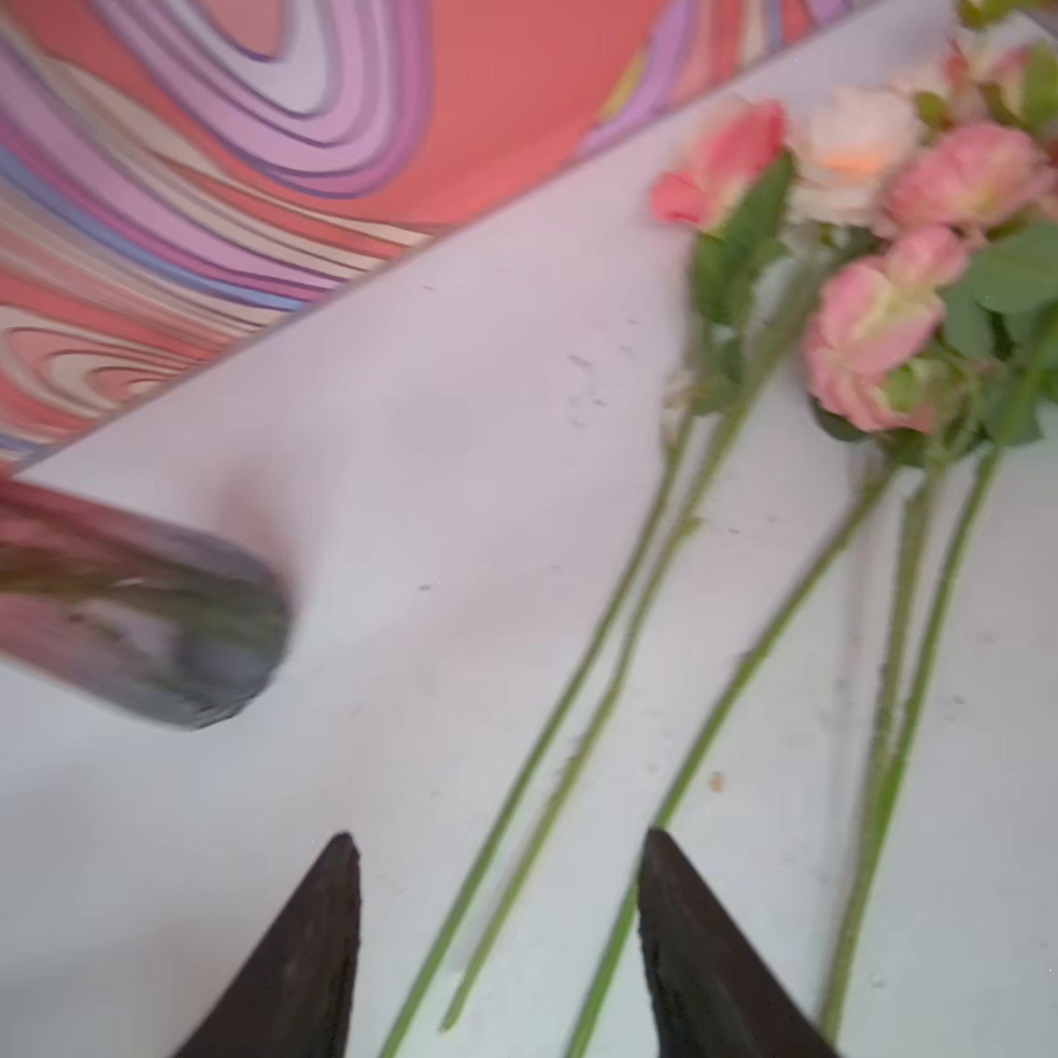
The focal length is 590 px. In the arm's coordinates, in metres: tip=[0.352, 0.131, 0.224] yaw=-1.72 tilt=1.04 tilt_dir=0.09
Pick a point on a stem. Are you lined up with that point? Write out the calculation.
Stem: at (842, 538)
Going straight down, the gripper lands at: (652, 883)
Gap right in the image ≈ 0.105 m
Gap up in the image ≈ 0.127 m
Image right, in the arm's axes = (cos(yaw), sin(yaw)) = (cos(-1.72), sin(-1.72)) = (-0.149, -0.989)
Image up, in the arm's axes = (-sin(yaw), cos(yaw)) = (0.989, -0.149)
Move = gap right × image right + gap up × image up = 0.105 × (-0.149, -0.989) + 0.127 × (0.989, -0.149) = (0.110, -0.123) m
New position = tip + move = (0.352, 0.131) + (0.110, -0.123) = (0.462, 0.008) m
Distance to move = √(0.110² + (-0.123)²) = 0.165 m
Lined up (within 0.02 m)? 0.165 ≥ 0.02, so no
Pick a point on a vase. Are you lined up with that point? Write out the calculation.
Vase: at (125, 604)
Going straight down, the gripper lands at: (652, 883)
Gap right in the image ≈ -0.202 m
Gap up in the image ≈ 0.105 m
Image right, in the arm's axes = (cos(yaw), sin(yaw)) = (cos(-1.72), sin(-1.72)) = (-0.149, -0.989)
Image up, in the arm's axes = (-sin(yaw), cos(yaw)) = (0.989, -0.149)
Move = gap right × image right + gap up × image up = -0.202 × (-0.149, -0.989) + 0.105 × (0.989, -0.149) = (0.134, 0.184) m
New position = tip + move = (0.352, 0.131) + (0.134, 0.184) = (0.486, 0.315) m
Distance to move = √(0.134² + 0.184²) = 0.228 m
Lined up (within 0.02 m)? 0.228 ≥ 0.02, so no
